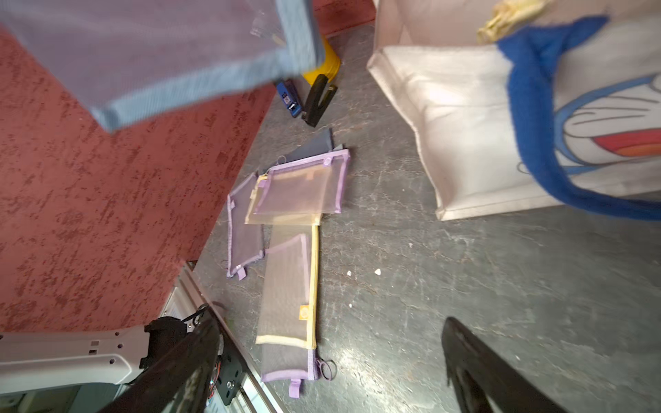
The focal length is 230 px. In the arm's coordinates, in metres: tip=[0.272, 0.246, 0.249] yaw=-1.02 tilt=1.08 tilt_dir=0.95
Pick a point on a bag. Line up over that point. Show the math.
Bag: at (444, 79)
Where the gripper would land: (451, 335)
Offset right in the image ≈ 0.067 m (as if seen from straight overhead; perspective puts the point's pixel left of the landing spot)
Offset up in the image ≈ 0.129 m
Image right, in the arm's axes = (cos(yaw), sin(yaw)) = (cos(-1.02), sin(-1.02)) = (0.523, -0.852)
Image up, in the arm's axes = (-sin(yaw), cos(yaw)) = (0.852, 0.523)
Move = offset right × image right + offset up × image up = 0.067 × (0.523, -0.852) + 0.129 × (0.852, 0.523) = (0.145, 0.010) m
Goal = tip + move = (0.272, 0.246) + (0.145, 0.010) = (0.417, 0.256) m
Distance to move = √(0.145² + 0.010²) = 0.145 m
Lined up already (within 0.02 m)? 0.145 ≥ 0.02, so no
